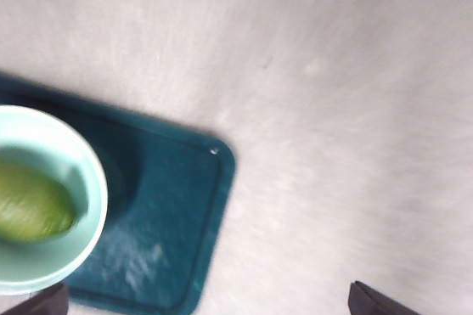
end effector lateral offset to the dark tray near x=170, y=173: left 3.1 cm
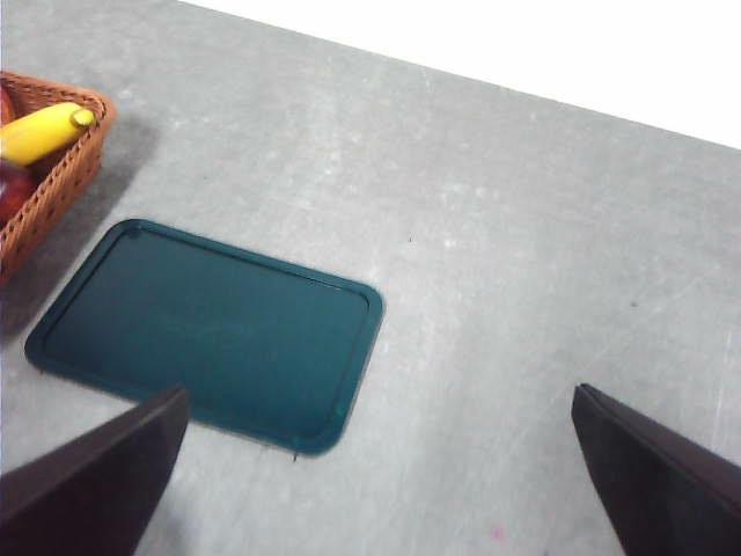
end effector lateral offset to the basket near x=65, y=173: left 27.1 cm
